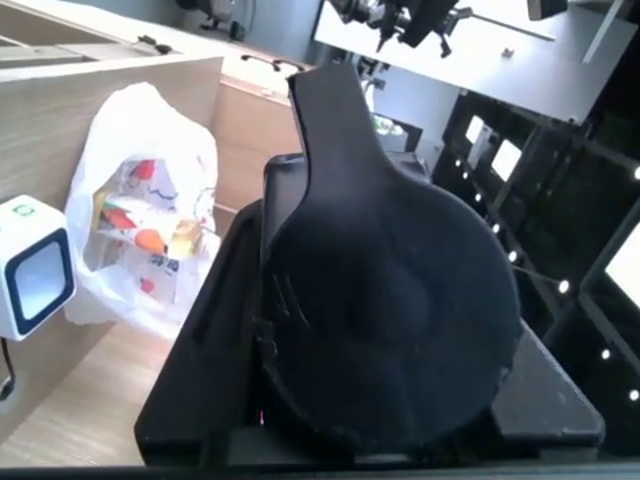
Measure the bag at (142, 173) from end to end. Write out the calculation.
Real size ≈ 33.8 cm
Edges: (142, 84), (142, 327)
Apparent size = 327 - 84 = 243 px
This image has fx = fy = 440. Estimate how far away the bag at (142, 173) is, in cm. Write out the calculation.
Depth = focal length × real size / apparent size = 440 × 33.8 / 243 = 61.2 cm
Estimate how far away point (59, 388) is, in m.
0.673
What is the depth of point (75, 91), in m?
0.459
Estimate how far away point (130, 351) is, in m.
0.773
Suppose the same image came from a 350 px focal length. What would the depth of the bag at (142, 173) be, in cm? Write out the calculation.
Depth = focal length × real size / apparent size = 350 × 33.8 / 243 = 48.7 cm
